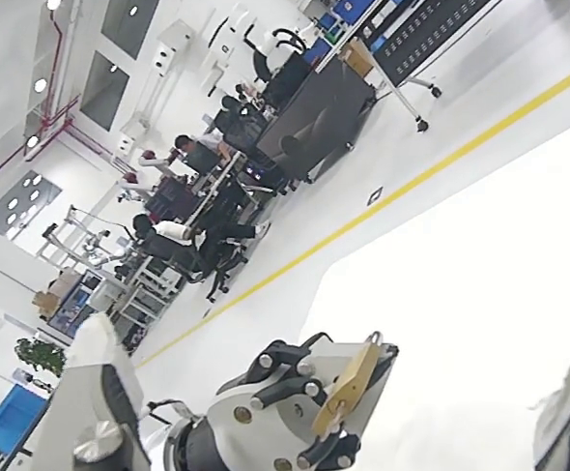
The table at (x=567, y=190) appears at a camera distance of 427 millimeters.
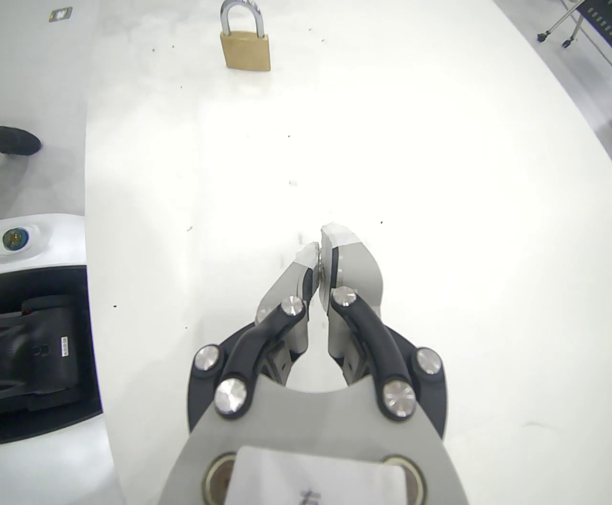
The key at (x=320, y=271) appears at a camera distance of 112 millimeters.
